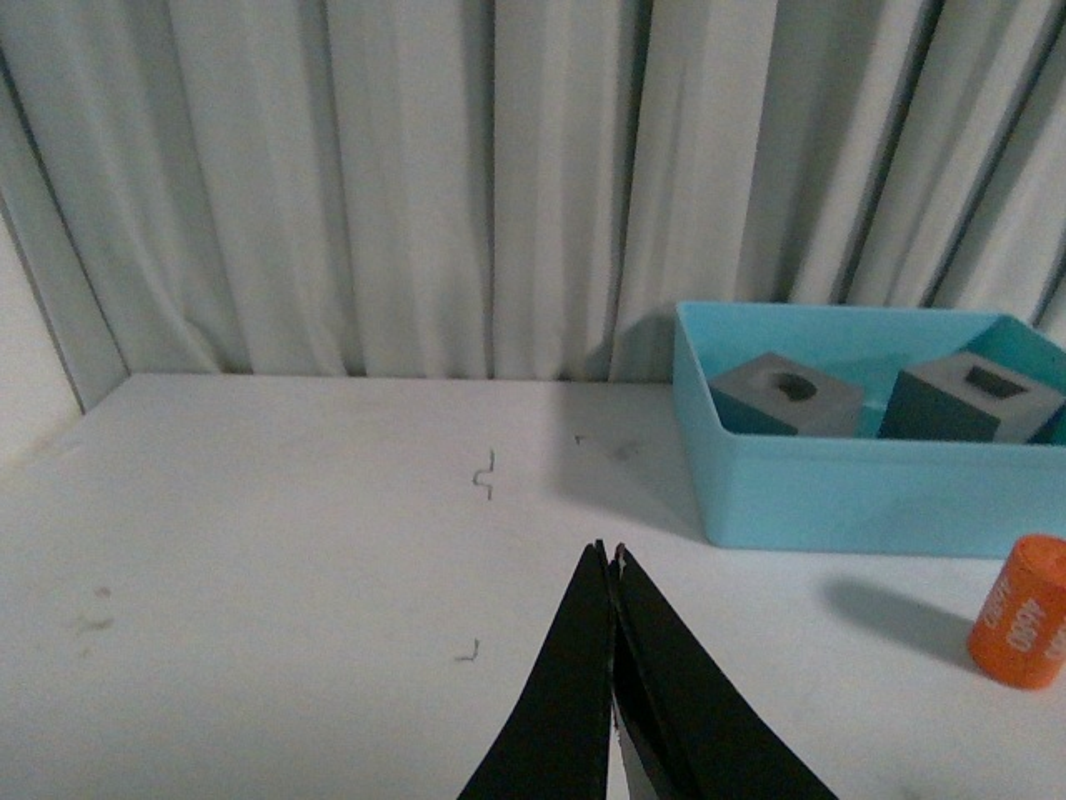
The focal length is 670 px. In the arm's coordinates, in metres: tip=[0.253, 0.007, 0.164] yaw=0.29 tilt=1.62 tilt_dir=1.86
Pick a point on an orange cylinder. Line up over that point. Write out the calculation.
Orange cylinder: pixel (1016, 642)
Going straight down, the gripper lands: below the picture
Gap right in the picture: about 0.275 m
Gap up in the picture: about 0.192 m
Picture right, in the arm's axes = (cos(yaw), sin(yaw)) = (cos(0.29), sin(0.29)) = (0.958, 0.286)
Picture up, in the arm's axes = (-sin(yaw), cos(yaw)) = (-0.286, 0.958)
Move = gap right * picture right + gap up * picture up = 0.275 * (0.958, 0.286) + 0.192 * (-0.286, 0.958) = (0.209, 0.263) m
New position = tip + move = (0.253, 0.007) + (0.209, 0.263) = (0.462, 0.270) m
Distance to move = sqrt(0.209^2 + 0.263^2) = 0.336 m
Lined up before the move (within 0.02 m)? 0.336 >= 0.02, so no
